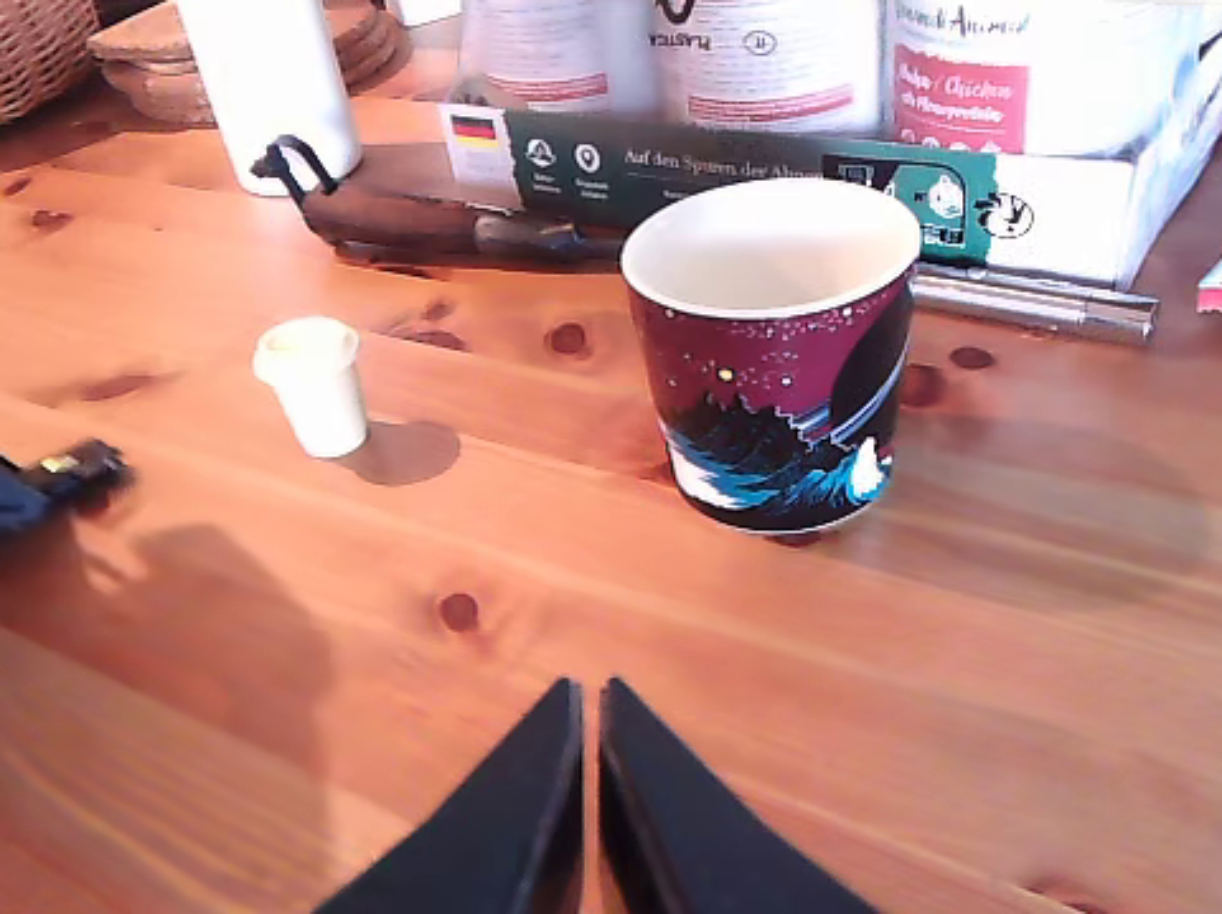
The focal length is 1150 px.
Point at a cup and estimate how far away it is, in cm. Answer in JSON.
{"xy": [771, 283], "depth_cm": 36.5}
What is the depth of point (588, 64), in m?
0.509
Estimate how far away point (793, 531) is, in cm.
35.4
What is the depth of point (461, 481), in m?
0.403
